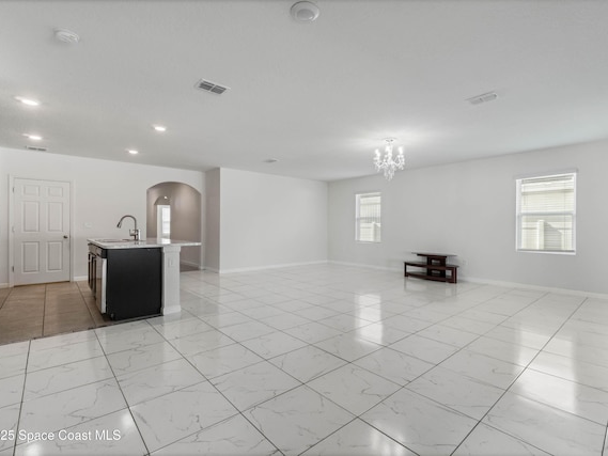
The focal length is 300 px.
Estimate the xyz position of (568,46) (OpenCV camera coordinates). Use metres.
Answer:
(2.03, -1.39, 2.23)

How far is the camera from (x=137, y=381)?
2.34 metres

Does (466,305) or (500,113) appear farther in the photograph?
(466,305)

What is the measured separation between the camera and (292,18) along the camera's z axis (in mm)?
2031

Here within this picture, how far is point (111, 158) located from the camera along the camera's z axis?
6596mm

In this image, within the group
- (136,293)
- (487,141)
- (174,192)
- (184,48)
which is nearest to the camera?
(184,48)

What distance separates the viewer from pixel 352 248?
890 cm

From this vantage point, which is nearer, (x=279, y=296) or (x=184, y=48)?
(x=184, y=48)

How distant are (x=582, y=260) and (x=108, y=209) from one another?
914 centimetres

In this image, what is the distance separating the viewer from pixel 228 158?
21.1 ft

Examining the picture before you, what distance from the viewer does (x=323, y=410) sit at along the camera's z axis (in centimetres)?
193

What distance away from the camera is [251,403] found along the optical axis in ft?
6.66

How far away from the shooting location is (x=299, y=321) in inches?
146

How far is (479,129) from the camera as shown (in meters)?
4.23

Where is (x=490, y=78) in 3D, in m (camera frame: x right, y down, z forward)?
(1.75, -1.40, 2.75)

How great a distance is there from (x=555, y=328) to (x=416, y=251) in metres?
3.87

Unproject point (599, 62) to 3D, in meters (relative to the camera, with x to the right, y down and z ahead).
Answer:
(2.49, -1.39, 2.44)

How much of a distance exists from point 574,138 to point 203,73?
548 cm

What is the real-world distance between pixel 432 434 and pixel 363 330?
66.7 inches

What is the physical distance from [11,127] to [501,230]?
8292 mm

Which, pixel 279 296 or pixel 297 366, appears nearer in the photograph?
pixel 297 366

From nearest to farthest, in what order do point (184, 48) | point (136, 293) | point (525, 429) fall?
point (525, 429) < point (184, 48) < point (136, 293)

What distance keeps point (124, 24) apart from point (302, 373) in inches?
112
